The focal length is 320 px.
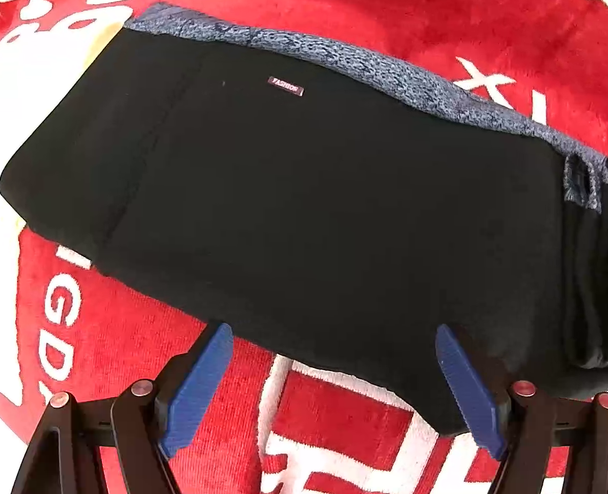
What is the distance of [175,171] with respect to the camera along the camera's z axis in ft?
0.559

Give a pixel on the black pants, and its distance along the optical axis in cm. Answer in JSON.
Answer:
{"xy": [331, 207], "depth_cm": 17.3}

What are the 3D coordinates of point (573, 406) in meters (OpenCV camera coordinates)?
(0.072, 0.045, 0.055)

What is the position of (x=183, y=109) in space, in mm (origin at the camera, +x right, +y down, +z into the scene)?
(-79, -87, 180)

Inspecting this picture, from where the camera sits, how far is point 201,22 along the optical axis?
6.94 inches

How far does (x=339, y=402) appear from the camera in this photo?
16.3cm

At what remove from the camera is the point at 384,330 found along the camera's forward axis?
0.510 feet

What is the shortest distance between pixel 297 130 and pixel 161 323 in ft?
0.452

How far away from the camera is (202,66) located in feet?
0.604

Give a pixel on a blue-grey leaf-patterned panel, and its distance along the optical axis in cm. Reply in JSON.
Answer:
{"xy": [382, 68], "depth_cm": 17.6}

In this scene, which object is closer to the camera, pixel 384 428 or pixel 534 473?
pixel 534 473

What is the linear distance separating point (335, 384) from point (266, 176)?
12.3cm

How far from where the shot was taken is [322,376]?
0.168 metres

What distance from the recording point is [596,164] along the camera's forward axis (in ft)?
0.470

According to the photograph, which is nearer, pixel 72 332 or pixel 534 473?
pixel 534 473

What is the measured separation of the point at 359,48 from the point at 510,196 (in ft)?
0.444

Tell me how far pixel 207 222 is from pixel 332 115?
97 mm

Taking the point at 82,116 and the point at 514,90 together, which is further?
the point at 514,90

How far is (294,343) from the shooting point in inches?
5.95
